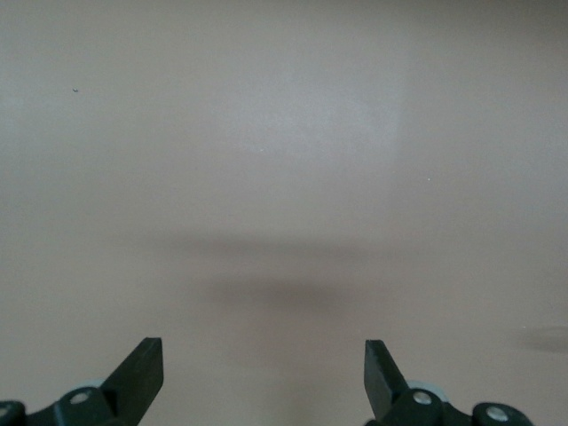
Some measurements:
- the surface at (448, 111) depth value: 540 mm
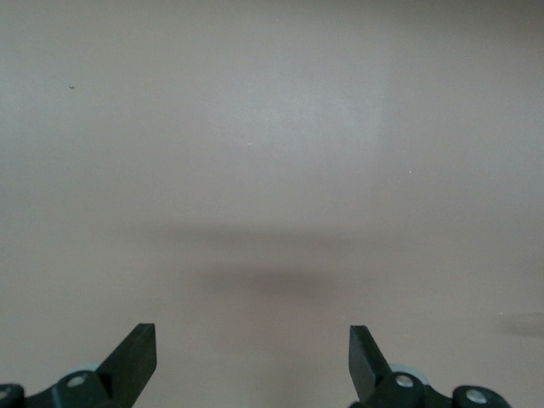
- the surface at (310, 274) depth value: 582 mm
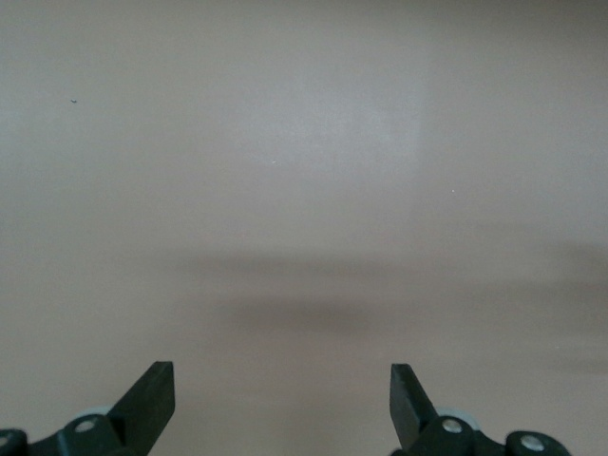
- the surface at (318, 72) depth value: 534 mm
